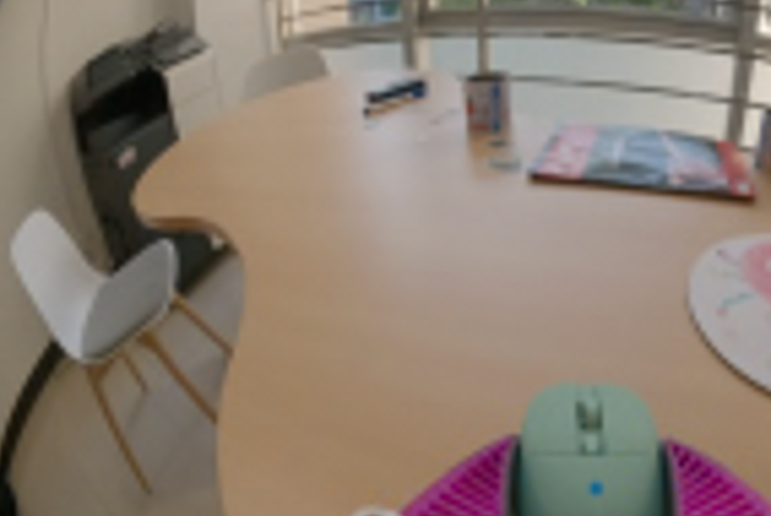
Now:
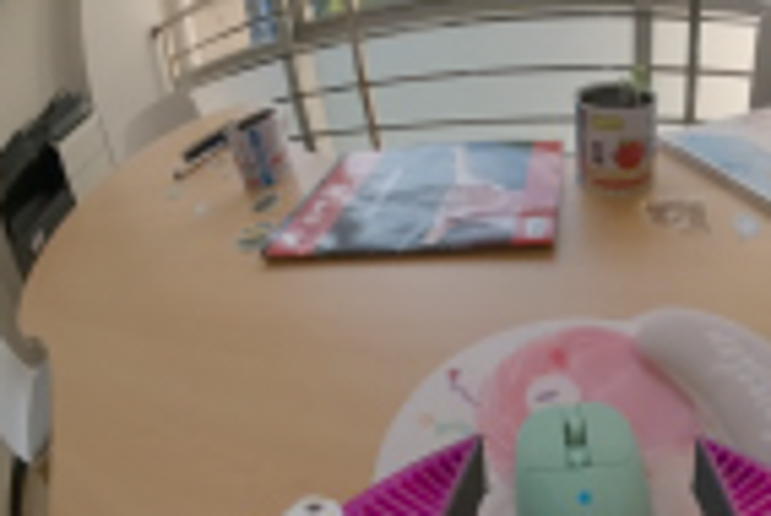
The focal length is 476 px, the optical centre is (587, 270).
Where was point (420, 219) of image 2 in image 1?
[656, 171]
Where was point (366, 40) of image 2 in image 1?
[492, 37]
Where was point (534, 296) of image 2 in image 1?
[750, 223]
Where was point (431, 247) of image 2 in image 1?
[674, 188]
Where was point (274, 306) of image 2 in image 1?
[556, 207]
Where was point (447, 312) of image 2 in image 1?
[699, 224]
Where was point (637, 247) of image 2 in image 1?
out of view
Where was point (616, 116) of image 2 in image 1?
out of view
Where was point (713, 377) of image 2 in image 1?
out of view
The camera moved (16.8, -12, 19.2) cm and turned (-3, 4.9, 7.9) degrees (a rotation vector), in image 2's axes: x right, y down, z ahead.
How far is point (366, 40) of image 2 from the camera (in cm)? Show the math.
Match in image 1: (492, 37)
Lens distortion: too large to triangulate
Depth by eye ≈ 165.4 cm
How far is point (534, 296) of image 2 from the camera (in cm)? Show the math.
Match in image 1: (750, 223)
Lens distortion: too large to triangulate
Depth by eye ≈ 33.6 cm
